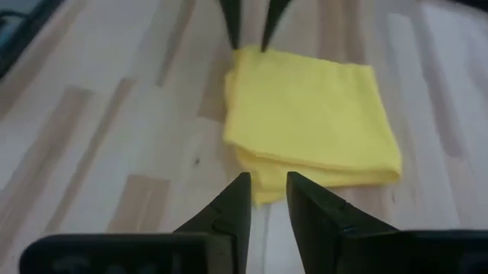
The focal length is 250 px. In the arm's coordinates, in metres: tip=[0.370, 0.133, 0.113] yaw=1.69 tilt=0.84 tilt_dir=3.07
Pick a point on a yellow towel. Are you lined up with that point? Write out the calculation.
Yellow towel: at (307, 126)
Spot straight below the gripper: (225, 222)
Error right in the picture ≈ 0.082 m
Error up in the picture ≈ 0.099 m
Picture right, in the arm's axes = (cos(yaw), sin(yaw)) = (cos(1.69), sin(1.69)) = (-0.119, 0.993)
Picture up, in the arm's axes = (-sin(yaw), cos(yaw)) = (-0.993, -0.119)
Move = error right × picture right + error up × picture up = 0.082 × (-0.119, 0.993) + 0.099 × (-0.993, -0.119) = (-0.108, 0.070) m
Target = tip + move = (0.370, 0.133) + (-0.108, 0.070) = (0.262, 0.203) m
Length of the move = √((-0.108)² + 0.070²) = 0.129 m
Lined up (within 0.02 m)? 0.129 ≥ 0.02, so no
